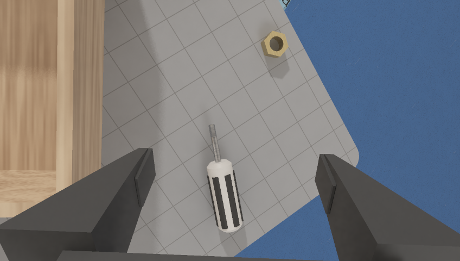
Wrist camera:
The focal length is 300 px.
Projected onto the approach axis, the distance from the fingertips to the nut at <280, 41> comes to 0.139m.
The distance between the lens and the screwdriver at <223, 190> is 0.246m.
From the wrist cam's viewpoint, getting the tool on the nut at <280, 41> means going up.
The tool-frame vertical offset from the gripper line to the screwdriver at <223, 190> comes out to 0.071m down.
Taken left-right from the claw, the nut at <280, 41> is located 0.036m to the right.
